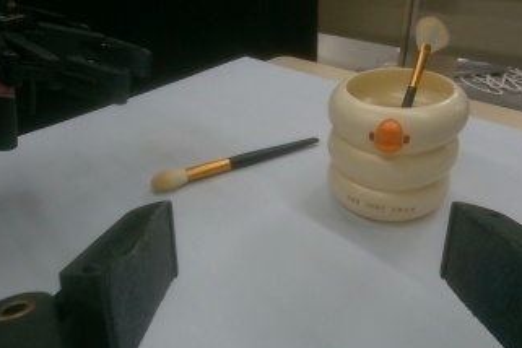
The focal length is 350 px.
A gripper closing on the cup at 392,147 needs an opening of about 94 mm.
